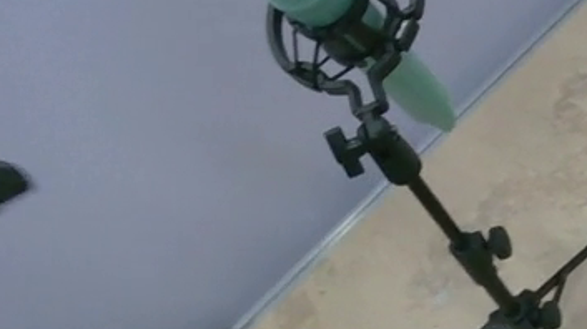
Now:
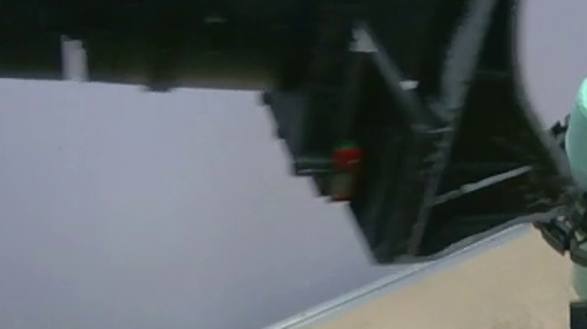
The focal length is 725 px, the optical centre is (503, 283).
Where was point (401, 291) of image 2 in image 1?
[398, 189]
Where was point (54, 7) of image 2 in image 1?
moved
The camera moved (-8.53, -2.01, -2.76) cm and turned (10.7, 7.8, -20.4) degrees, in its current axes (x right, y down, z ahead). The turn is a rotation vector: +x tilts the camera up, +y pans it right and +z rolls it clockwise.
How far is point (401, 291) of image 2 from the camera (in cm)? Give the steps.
Match in image 1: (398, 189)
Lens distortion: small
With the camera's turn undone = (398, 189) rotated by (-10.7, -7.8, 20.4) degrees = (315, 273)
Parallax in x = 315 − 401 = -86 px
Pixels from centre = 315 − 503 = -188 px
Depth = (focal length × move right − pixels from centre × move ahead) / parallax = (725 × (-8.53) − (-188) × (-2.76)) / (-86) = (-6184.25 − 518.88) / (-86) = -6703.13 / (-86) = 77.9 cm
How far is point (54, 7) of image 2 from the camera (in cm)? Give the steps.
Match in image 1: it moved, so can't triangulate
Depth ≈ 16.4 cm
